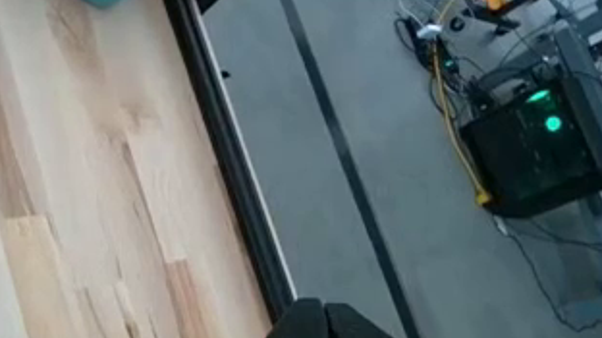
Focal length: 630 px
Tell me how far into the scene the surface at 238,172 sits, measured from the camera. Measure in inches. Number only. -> 24.2
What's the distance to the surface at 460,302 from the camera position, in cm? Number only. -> 247.4
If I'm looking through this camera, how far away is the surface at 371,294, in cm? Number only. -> 210.9
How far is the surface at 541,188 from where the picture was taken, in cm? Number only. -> 285.0
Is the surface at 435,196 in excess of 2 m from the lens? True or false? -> True.
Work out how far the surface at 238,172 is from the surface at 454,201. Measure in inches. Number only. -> 89.3
